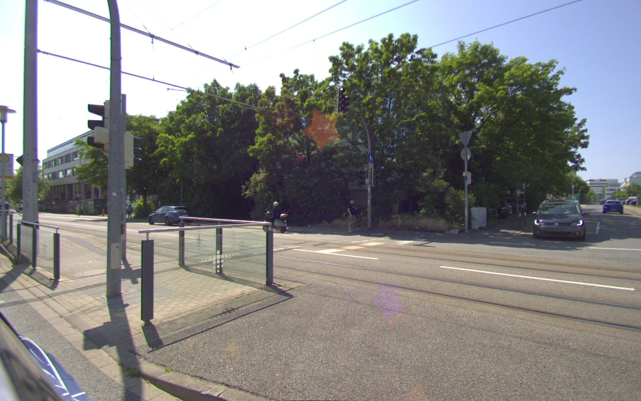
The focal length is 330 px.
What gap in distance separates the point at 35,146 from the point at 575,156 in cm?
3423

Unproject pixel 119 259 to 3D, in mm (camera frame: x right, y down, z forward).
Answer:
(-4779, 1408, 8093)

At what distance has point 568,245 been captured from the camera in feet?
36.7

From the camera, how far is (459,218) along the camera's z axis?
17284 millimetres

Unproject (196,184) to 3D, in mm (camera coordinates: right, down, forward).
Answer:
(-10694, -1266, 29955)

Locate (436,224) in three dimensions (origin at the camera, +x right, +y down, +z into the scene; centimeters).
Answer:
(595, 121, 1638)

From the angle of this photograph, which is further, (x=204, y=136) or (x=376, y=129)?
(x=204, y=136)

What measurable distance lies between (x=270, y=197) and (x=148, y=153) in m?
18.5

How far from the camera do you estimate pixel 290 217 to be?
17.5 m

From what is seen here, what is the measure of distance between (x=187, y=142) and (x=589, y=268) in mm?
28435

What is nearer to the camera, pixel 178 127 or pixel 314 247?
pixel 314 247

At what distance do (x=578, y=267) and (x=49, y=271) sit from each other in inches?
427

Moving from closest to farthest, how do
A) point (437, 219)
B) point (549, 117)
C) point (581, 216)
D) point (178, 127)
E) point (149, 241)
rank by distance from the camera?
point (149, 241) < point (581, 216) < point (437, 219) < point (549, 117) < point (178, 127)

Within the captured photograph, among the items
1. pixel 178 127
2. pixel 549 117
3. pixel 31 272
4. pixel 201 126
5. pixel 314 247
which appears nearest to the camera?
pixel 31 272

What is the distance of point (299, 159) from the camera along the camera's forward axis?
92.6ft

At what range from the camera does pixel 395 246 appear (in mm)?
9942

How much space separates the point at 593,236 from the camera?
13476 millimetres

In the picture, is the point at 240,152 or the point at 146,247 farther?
the point at 240,152

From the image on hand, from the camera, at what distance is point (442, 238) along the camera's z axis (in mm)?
13991

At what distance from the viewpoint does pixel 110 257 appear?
8.40 meters

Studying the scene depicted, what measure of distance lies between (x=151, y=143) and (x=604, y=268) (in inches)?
1568

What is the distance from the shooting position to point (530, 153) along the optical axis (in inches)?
899

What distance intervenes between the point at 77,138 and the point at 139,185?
291 inches
